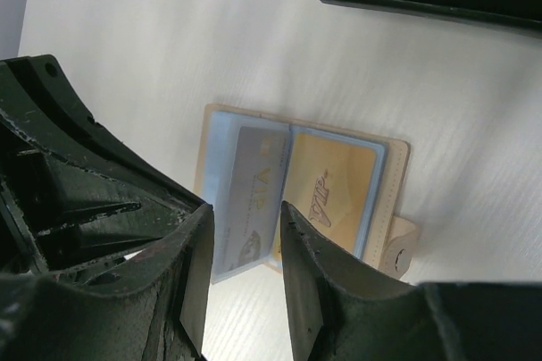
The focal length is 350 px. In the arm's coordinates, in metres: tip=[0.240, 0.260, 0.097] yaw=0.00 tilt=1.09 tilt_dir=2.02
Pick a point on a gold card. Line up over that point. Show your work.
Gold card: at (329, 179)
Going straight down, the gripper lands at: (333, 203)
Gap right in the picture: about -0.002 m
Gap up in the picture: about 0.015 m
Picture right, in the arm's axes = (cos(yaw), sin(yaw)) = (cos(0.00), sin(0.00)) = (1.000, 0.000)
Picture up, in the arm's axes = (-sin(yaw), cos(yaw)) = (0.000, 1.000)
Move = gap right * picture right + gap up * picture up = -0.002 * (1.000, 0.000) + 0.015 * (0.000, 1.000) = (-0.002, 0.015) m
Goal = tip + move = (0.240, 0.260) + (-0.002, 0.015) = (0.238, 0.275) m
Length of the move = sqrt((-0.002)^2 + 0.015^2) = 0.015 m
Lined up to begin with (within 0.02 m)? 0.015 < 0.02, so yes
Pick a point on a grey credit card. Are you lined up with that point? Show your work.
Grey credit card: at (261, 156)
Going straight down, the gripper lands at: (333, 203)
Gap right in the picture: about -0.029 m
Gap up in the picture: about 0.028 m
Picture right, in the arm's axes = (cos(yaw), sin(yaw)) = (cos(0.00), sin(0.00)) = (1.000, 0.000)
Picture up, in the arm's axes = (-sin(yaw), cos(yaw)) = (0.000, 1.000)
Move = gap right * picture right + gap up * picture up = -0.029 * (1.000, 0.000) + 0.028 * (0.000, 1.000) = (-0.029, 0.028) m
Goal = tip + move = (0.240, 0.260) + (-0.029, 0.028) = (0.211, 0.288) m
Length of the move = sqrt((-0.029)^2 + 0.028^2) = 0.040 m
Lined up (within 0.02 m)? 0.040 >= 0.02, so no
